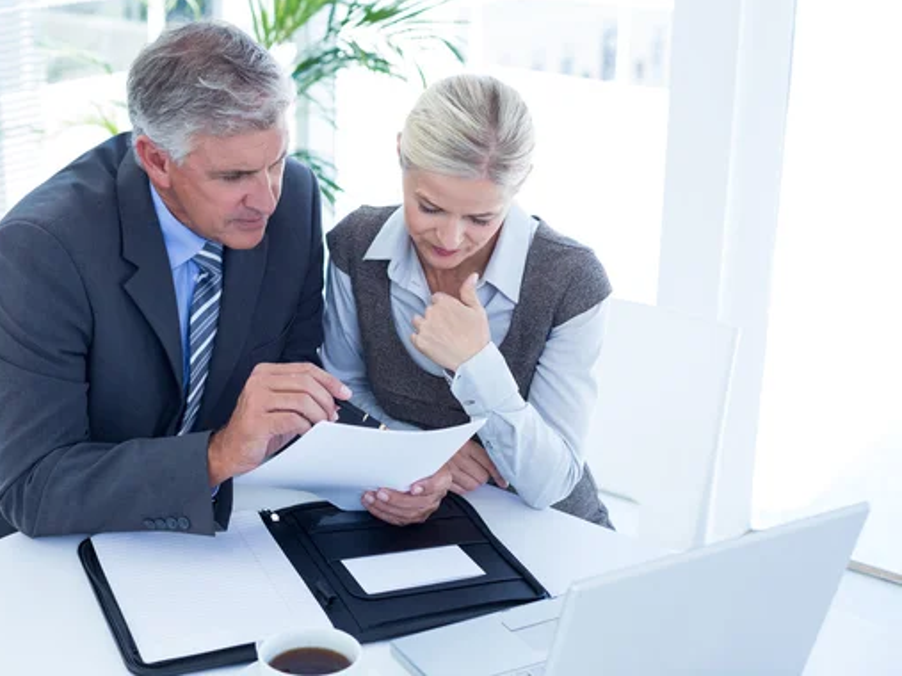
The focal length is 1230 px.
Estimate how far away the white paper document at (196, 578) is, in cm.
146.5
